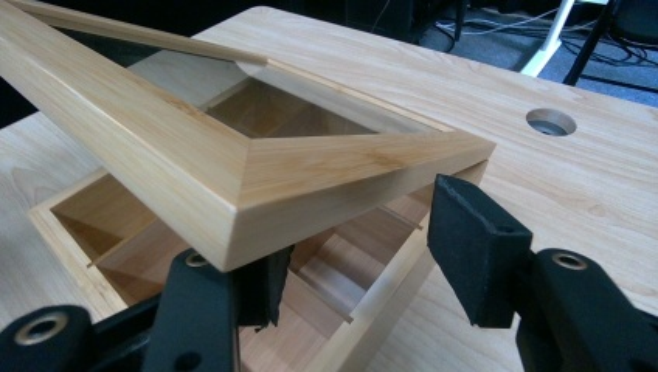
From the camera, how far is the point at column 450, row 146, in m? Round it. 0.18 m.
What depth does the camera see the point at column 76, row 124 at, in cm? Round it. 9 cm.
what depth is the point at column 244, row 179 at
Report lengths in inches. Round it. 3 in.
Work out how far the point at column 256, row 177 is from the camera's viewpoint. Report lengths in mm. 70 mm.
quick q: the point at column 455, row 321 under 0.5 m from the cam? Yep.
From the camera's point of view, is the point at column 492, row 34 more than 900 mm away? Yep.
